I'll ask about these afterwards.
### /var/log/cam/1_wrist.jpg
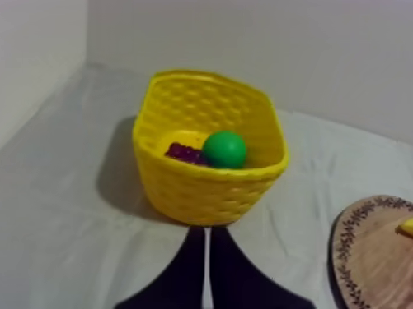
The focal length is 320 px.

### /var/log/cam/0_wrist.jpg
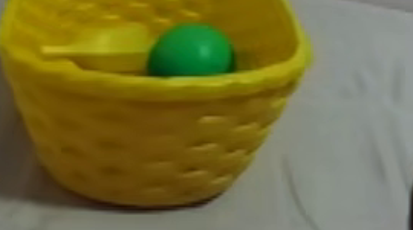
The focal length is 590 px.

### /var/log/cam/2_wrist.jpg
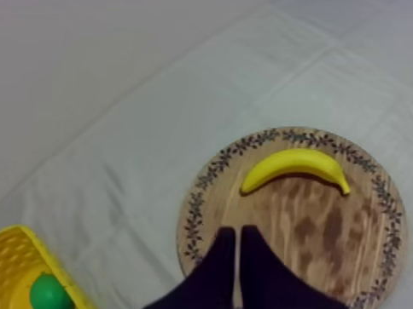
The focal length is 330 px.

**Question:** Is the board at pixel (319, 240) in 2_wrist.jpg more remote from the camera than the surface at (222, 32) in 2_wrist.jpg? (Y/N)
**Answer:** N

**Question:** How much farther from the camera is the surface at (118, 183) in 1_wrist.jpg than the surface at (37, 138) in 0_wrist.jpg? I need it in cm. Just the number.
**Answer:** 9.3

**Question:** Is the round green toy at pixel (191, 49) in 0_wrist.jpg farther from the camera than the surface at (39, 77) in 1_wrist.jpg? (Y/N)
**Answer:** N

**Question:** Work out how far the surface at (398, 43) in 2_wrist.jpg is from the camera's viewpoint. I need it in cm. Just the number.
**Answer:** 53.4

